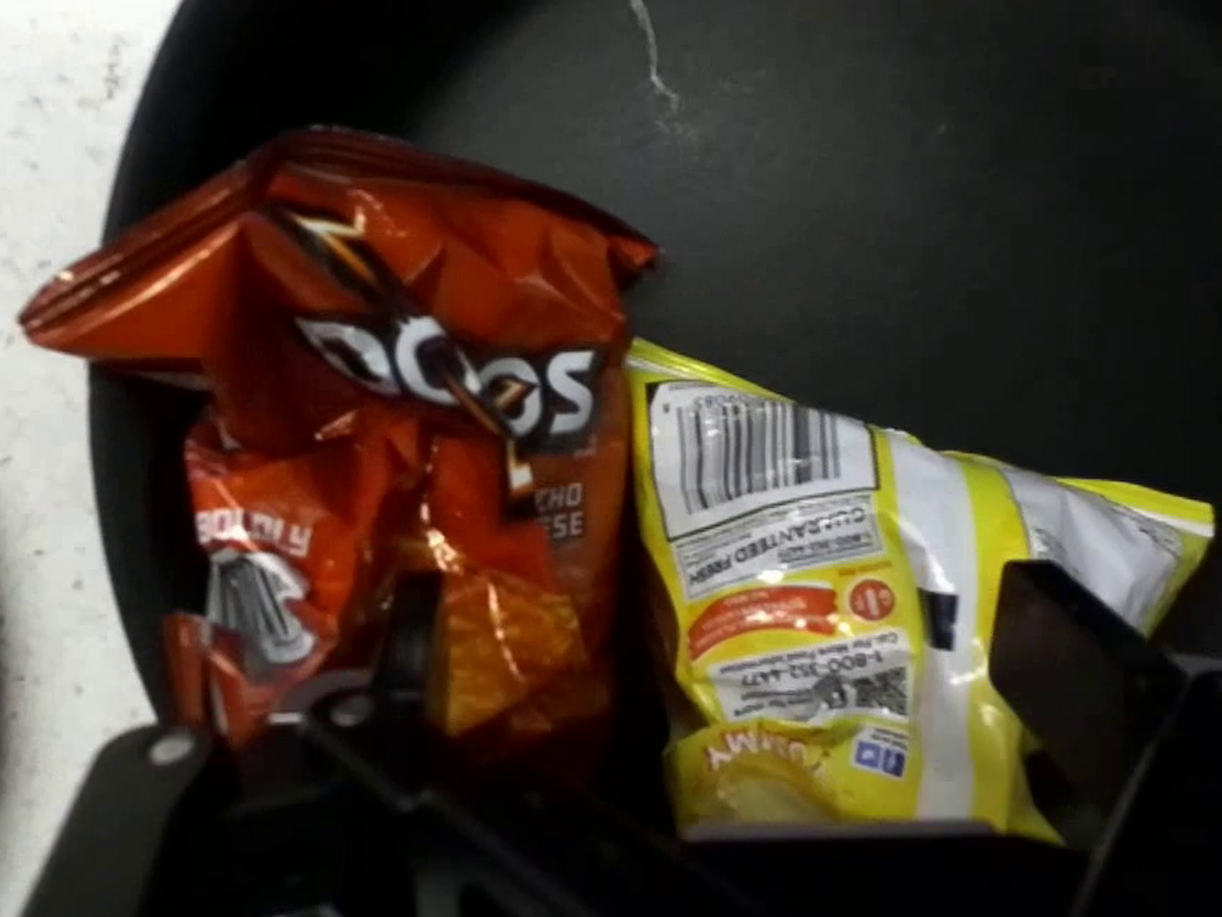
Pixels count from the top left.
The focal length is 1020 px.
The length of the barcode at pixel (759, 444) is what?
1: 3 cm
2: 2 cm
3: 1 cm
1
Determine the distance from the yellow chip bag at pixel (833, 535) to the orange bag at pixel (381, 284).
1: 6 cm
2: 9 cm
3: 4 cm
2
From where the camera stands, is the orange bag at pixel (381, 284) or the barcode at pixel (759, 444) closer?
1: the orange bag
2: the barcode
1
